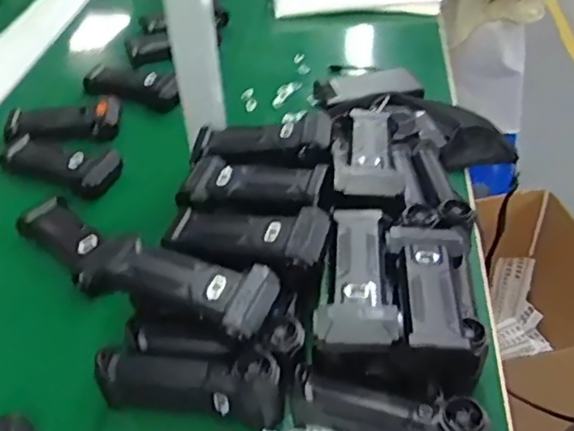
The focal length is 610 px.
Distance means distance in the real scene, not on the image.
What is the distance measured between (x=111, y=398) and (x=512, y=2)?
1319 mm

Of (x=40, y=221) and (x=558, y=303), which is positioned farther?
(x=558, y=303)

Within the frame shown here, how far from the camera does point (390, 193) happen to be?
2.000 feet

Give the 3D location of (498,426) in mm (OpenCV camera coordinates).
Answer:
(182, 181, 520)

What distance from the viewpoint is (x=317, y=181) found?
2.016 feet

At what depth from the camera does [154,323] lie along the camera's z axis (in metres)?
0.538

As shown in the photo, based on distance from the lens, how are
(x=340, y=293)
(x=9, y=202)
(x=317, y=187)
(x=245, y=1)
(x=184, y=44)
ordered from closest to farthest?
1. (x=340, y=293)
2. (x=317, y=187)
3. (x=184, y=44)
4. (x=9, y=202)
5. (x=245, y=1)

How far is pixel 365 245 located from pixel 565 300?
84.8 centimetres

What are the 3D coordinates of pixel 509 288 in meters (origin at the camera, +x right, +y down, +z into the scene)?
(0.482, 0.157, 1.310)

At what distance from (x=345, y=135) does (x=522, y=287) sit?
77.1 centimetres

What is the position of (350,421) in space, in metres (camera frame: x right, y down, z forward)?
(0.052, 0.169, 0.498)

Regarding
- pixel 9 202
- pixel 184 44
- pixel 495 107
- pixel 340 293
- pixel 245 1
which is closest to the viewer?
pixel 340 293

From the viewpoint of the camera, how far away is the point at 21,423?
53.8 centimetres

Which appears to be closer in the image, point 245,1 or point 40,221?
point 40,221

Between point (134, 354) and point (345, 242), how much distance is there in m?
0.212

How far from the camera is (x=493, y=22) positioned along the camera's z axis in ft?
4.825

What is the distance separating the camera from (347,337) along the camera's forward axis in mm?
481

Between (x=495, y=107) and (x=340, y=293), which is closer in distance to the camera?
(x=340, y=293)

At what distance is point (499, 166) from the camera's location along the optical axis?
79.2 centimetres

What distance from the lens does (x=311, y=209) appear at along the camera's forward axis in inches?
22.96

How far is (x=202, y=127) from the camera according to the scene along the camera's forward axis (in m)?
0.719

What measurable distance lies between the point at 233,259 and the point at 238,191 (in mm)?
94

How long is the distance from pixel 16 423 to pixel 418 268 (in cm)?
37.3
